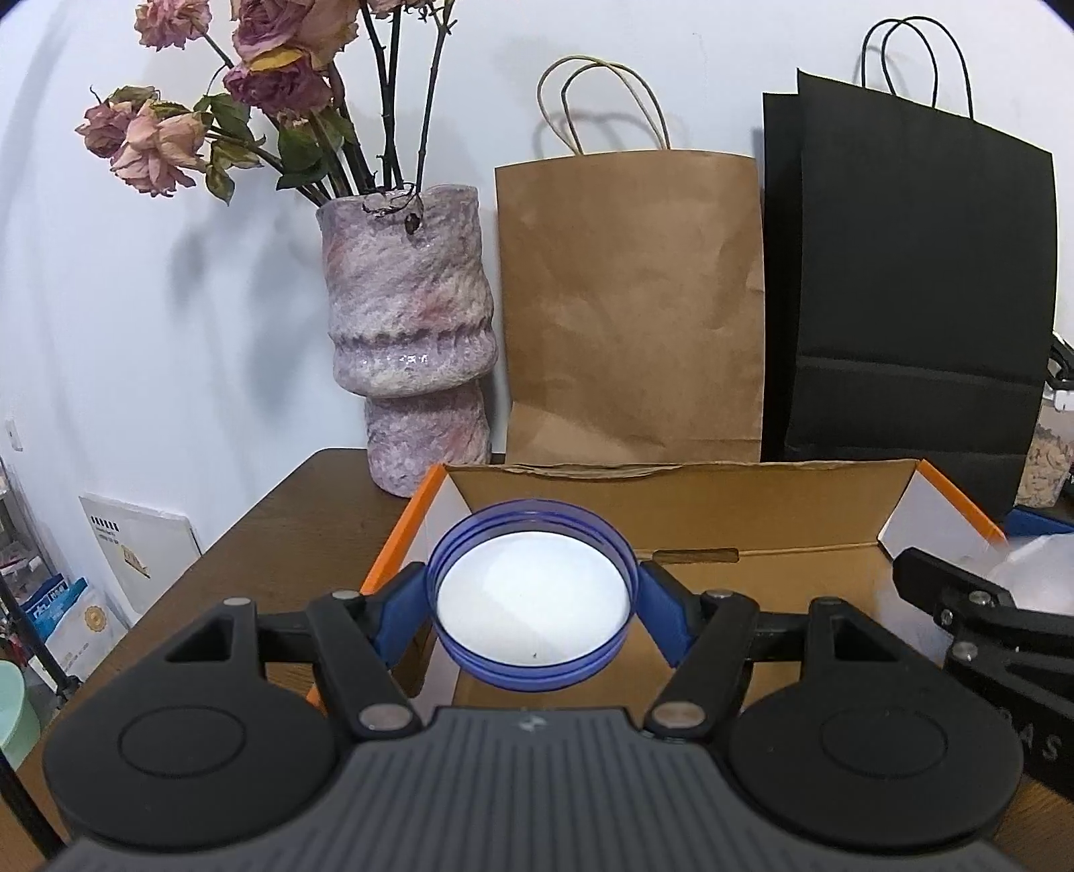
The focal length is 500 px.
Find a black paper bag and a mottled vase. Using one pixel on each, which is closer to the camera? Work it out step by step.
Black paper bag: at (911, 222), depth ≈ 24.5 cm
Mottled vase: at (411, 334), depth ≈ 33.2 cm
Depths: 24.5 < 33.2
Answer: black paper bag
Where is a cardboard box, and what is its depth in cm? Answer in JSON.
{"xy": [785, 534], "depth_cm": 30.6}
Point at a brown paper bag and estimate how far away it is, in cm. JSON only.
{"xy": [631, 255], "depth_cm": 34.2}
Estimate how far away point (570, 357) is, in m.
0.383
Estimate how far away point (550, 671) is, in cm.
12.4
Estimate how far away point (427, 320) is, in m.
0.333
